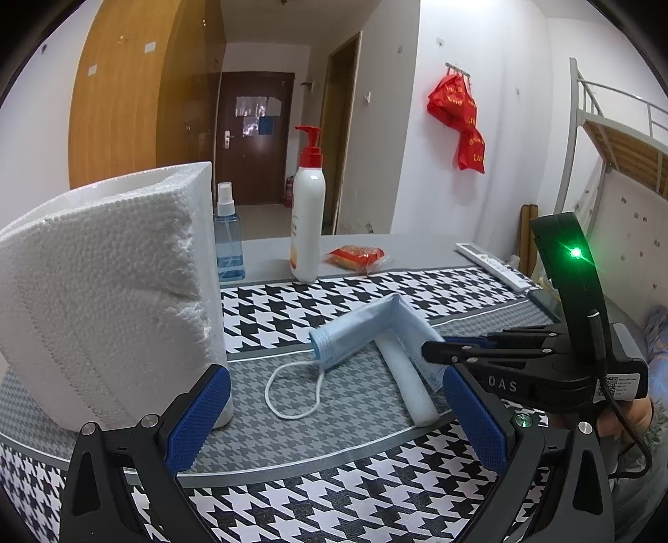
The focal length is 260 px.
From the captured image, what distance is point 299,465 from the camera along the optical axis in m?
0.141

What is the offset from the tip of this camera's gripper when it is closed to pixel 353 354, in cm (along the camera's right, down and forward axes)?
(1.7, 2.6, 10.8)

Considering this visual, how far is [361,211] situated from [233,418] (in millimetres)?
1745

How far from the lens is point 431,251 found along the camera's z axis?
494 mm

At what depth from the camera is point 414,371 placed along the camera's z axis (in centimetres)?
21.2

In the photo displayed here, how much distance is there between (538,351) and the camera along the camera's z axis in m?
0.109

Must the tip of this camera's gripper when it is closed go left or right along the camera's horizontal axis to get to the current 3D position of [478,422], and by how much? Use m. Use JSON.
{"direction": "right", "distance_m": 0.050}

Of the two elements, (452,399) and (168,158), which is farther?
(168,158)

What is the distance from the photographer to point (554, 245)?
0.093 meters

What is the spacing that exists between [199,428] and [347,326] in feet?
0.485

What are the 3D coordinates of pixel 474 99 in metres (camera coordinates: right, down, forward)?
(0.865, -1.190, 1.091)

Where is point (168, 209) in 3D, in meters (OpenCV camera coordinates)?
(-0.061, -0.029, 0.076)

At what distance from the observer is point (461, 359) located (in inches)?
6.09

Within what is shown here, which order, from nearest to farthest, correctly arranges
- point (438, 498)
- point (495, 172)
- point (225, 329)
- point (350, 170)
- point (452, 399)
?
point (452, 399)
point (438, 498)
point (225, 329)
point (495, 172)
point (350, 170)

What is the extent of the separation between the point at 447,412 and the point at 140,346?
8.72 inches

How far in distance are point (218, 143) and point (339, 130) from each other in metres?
1.787

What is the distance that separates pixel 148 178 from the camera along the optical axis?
173mm

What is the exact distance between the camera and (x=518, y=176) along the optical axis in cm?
151.8

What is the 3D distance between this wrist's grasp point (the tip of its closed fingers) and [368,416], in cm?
8.4

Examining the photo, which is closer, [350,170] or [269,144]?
[350,170]

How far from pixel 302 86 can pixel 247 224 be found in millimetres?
2212

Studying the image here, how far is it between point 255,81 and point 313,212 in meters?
3.755

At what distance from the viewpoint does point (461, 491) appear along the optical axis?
0.122 m

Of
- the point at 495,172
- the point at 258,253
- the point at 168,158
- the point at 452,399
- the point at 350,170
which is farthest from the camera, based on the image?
the point at 350,170

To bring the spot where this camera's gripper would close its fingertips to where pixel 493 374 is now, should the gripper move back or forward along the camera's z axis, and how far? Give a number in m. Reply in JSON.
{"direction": "back", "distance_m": 0.020}

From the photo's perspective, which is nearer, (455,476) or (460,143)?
(455,476)

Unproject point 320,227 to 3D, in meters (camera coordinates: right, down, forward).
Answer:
(-0.019, -0.077, 0.307)
